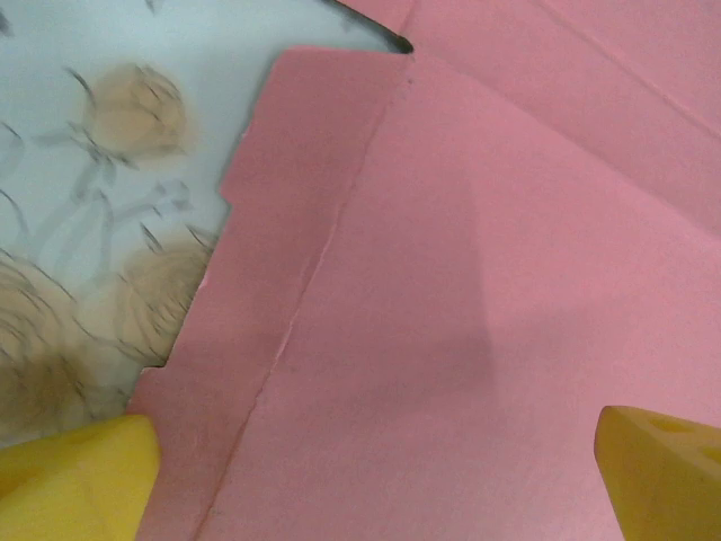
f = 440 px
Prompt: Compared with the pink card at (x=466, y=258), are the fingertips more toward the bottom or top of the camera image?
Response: bottom

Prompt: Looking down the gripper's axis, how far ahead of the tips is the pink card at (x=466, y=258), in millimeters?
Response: 32

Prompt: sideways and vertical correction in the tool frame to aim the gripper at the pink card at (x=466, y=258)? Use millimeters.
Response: right: 24 and up: 26

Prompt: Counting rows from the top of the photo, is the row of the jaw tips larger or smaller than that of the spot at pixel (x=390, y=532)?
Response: smaller

